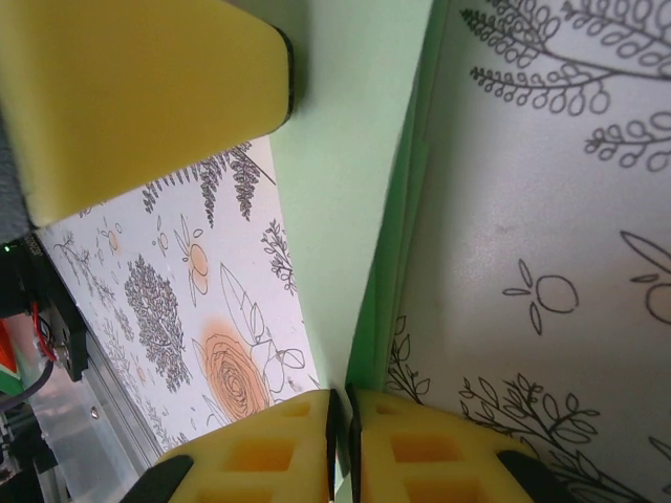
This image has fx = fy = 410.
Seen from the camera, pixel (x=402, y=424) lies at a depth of 7.2 centimetres.
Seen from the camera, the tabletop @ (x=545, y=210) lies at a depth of 5.6 centimetres.
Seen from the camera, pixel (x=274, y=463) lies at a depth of 7.1 centimetres.
